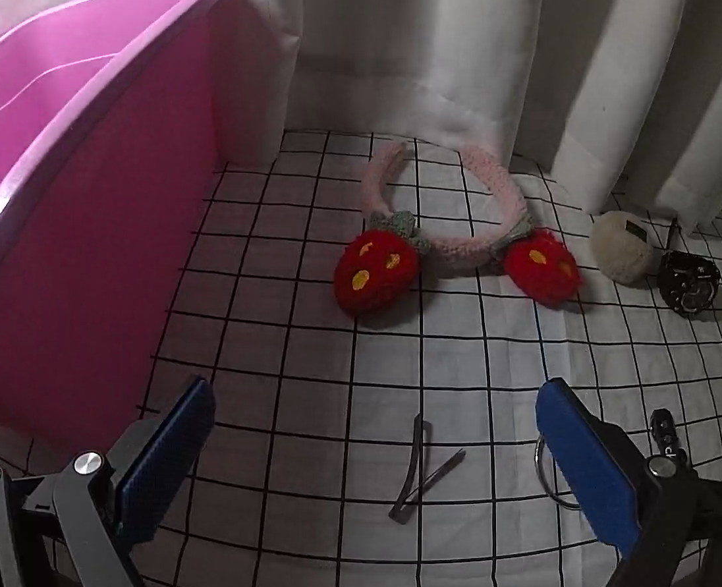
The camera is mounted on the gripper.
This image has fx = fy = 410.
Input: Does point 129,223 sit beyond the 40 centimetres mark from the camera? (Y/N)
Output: N
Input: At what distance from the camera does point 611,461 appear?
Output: 6.8 centimetres
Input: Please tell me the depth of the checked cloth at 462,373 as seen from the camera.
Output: 27.4 centimetres
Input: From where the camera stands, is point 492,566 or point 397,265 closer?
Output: Point 492,566
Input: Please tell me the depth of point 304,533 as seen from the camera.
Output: 21.1 centimetres
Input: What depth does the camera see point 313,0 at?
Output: 30.0 centimetres
